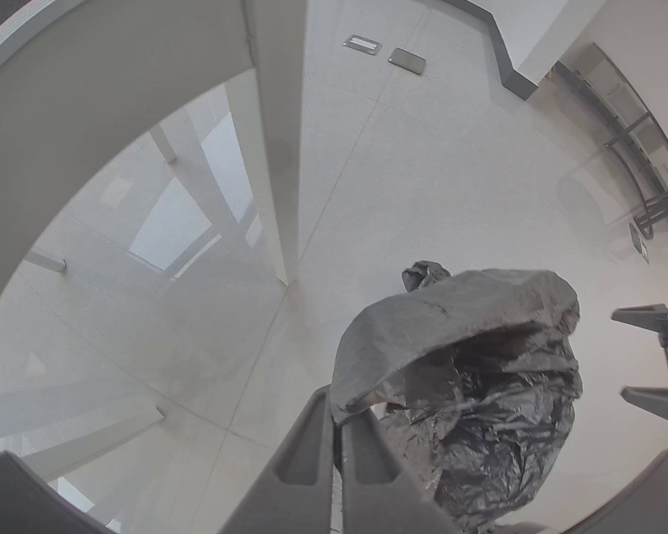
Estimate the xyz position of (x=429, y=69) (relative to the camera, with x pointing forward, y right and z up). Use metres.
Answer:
(0.665, 0.339, 0.695)

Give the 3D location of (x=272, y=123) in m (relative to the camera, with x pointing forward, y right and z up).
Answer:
(0.091, -0.026, 0.061)

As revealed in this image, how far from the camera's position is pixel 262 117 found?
0.280ft

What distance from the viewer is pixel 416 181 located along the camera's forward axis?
50.3 cm

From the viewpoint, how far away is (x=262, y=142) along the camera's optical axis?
0.327 ft

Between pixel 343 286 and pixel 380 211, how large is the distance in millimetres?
172

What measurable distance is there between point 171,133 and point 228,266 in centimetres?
36.2

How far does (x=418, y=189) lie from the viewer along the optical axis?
498 mm

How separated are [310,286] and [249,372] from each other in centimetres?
17.2

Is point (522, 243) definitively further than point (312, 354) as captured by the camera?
Yes

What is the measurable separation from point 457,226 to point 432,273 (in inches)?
8.39

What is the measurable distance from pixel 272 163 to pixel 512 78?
124.2 centimetres

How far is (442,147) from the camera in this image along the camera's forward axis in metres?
0.55

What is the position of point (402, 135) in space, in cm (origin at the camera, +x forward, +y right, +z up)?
(53.6, 16.9, 32.3)

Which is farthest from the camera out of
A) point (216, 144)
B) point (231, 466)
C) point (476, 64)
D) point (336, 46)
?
point (476, 64)

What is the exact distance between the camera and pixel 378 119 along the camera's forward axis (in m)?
0.54

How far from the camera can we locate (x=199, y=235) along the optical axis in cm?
39.2

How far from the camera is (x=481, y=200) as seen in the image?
20.68 inches

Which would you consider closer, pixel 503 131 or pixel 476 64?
pixel 503 131

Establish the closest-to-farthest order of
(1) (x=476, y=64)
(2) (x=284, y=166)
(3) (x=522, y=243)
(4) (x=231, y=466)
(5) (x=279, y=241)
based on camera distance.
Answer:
(2) (x=284, y=166) < (5) (x=279, y=241) < (4) (x=231, y=466) < (3) (x=522, y=243) < (1) (x=476, y=64)

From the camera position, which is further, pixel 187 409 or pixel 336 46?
pixel 336 46

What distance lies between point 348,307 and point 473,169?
0.49 metres

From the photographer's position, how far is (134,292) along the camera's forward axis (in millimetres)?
345
